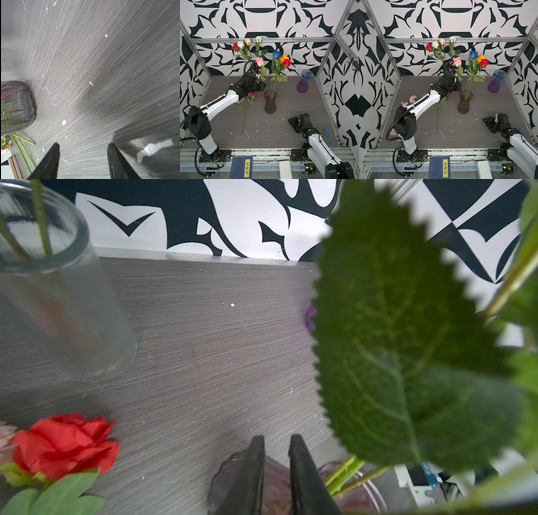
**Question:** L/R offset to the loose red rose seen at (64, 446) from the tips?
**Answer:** left by 20.0 cm

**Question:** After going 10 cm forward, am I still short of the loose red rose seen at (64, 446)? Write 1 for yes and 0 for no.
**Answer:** 0

